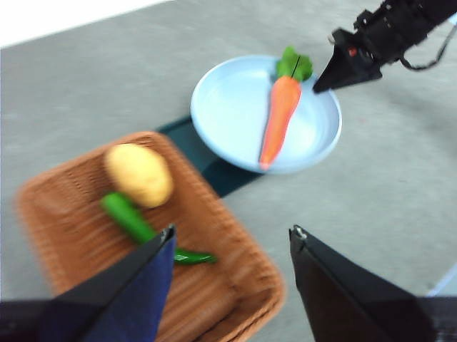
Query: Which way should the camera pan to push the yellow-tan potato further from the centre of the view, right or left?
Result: right
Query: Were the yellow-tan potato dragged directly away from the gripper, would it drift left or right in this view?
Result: left
